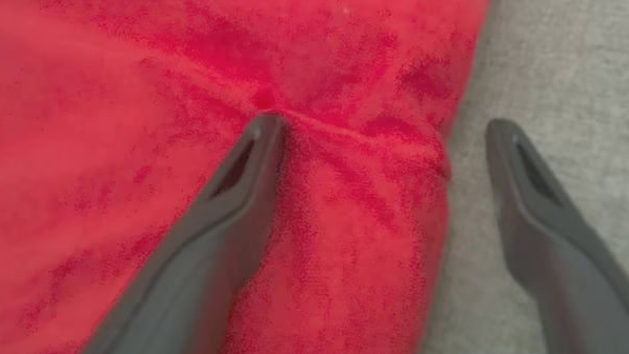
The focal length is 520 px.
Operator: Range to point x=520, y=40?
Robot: About 4.5 in from the camera.
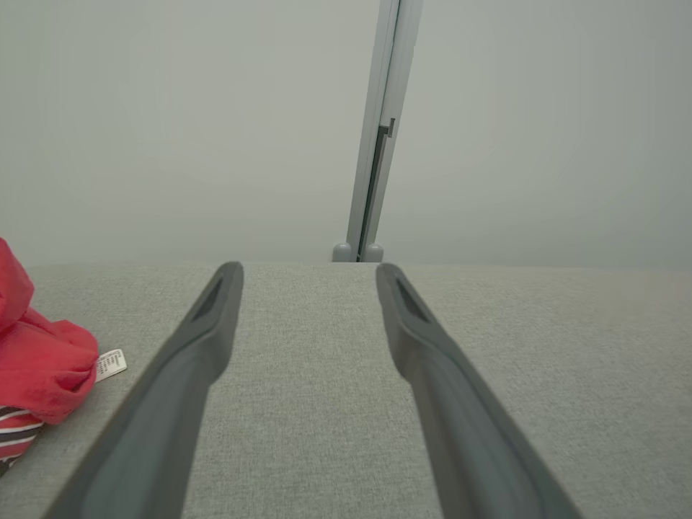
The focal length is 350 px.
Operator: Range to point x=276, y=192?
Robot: About 26.4 in from the camera.
